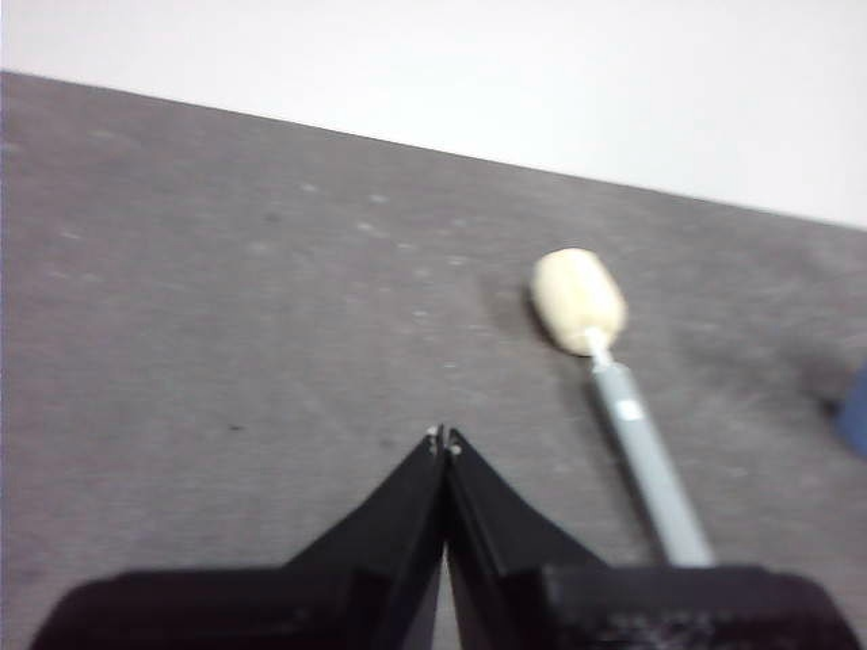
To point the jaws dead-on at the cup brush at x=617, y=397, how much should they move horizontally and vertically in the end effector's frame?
Right by 0.102 m, down by 0.095 m
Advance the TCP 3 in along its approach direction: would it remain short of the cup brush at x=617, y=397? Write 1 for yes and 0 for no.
1
